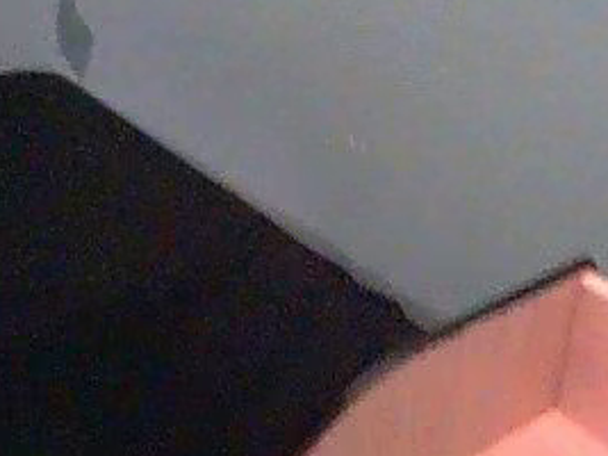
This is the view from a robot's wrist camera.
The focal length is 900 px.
**Check: the spot at <543, 74> nearer than 70cm to camera?**
yep

**distance camera the spot at <593, 128>
[cm] No need to be exact. Just the number.**
34

**Which is nearer to the camera, would you say: the spot at <199, 55> or the spot at <322, 133>?**
spot at <322, 133>

**I'm checking: the spot at <169, 331> further than 100cm from the camera?**
nope

